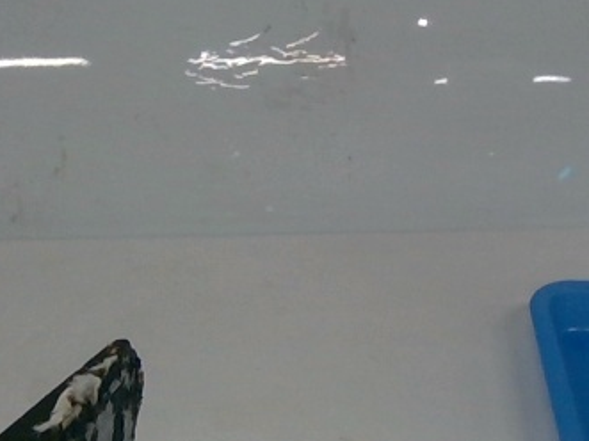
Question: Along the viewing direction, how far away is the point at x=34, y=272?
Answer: 0.642 meters

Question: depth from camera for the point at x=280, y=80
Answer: 0.646 meters

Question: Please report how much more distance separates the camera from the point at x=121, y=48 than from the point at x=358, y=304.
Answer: 0.092 meters

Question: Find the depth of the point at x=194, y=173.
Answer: 0.675 meters

